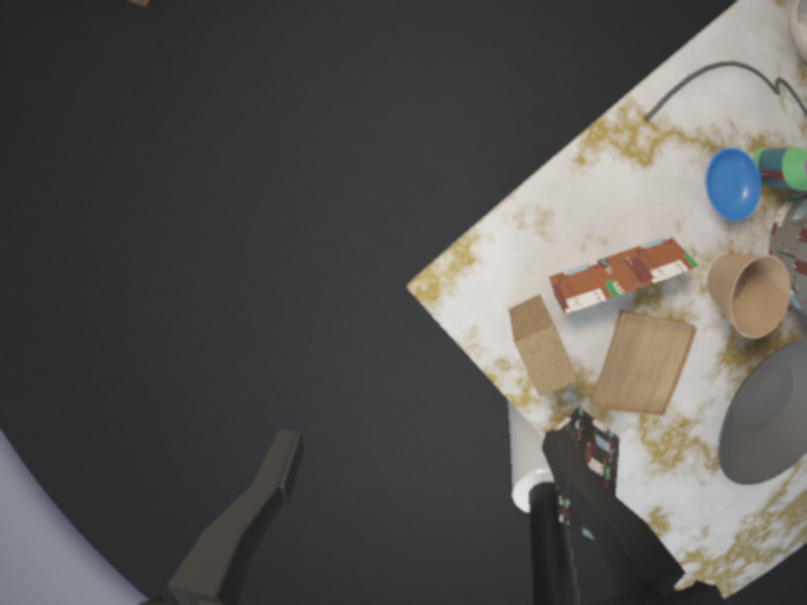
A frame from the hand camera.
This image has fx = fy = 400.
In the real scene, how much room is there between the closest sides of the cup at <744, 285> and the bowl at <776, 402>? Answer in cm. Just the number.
5.2
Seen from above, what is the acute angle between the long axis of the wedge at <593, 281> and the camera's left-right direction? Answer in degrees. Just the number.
22
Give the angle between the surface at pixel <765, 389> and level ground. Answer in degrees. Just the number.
0
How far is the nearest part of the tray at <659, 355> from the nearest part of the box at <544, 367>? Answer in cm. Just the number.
6.2
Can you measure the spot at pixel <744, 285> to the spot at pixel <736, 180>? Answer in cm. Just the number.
13.0
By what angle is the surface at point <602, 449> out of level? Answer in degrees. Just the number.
68
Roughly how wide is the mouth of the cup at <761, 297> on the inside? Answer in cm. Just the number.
8.8
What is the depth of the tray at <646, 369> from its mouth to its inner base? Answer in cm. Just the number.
1.1
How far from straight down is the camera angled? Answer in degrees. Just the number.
20
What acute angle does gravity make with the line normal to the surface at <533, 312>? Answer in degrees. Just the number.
90
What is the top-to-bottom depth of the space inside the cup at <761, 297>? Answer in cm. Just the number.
7.5
